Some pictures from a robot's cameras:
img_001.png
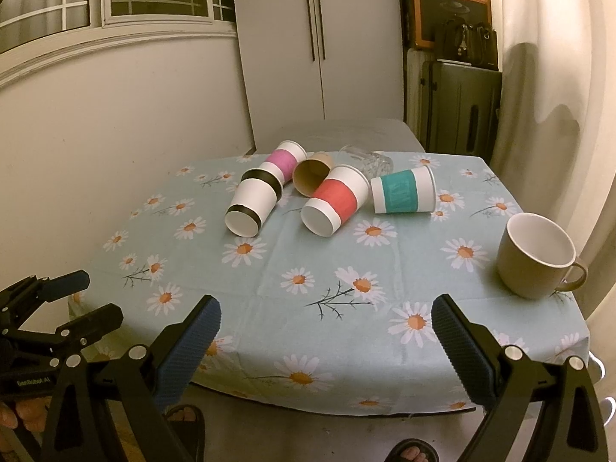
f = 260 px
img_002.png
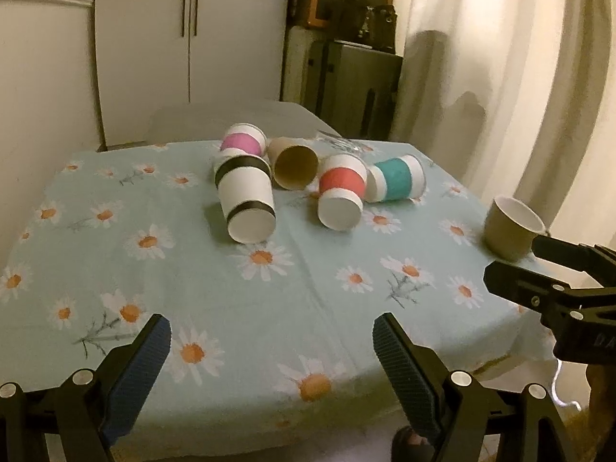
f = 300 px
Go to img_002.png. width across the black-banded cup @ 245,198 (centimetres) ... 5.9
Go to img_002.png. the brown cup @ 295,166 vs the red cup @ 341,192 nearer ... red cup
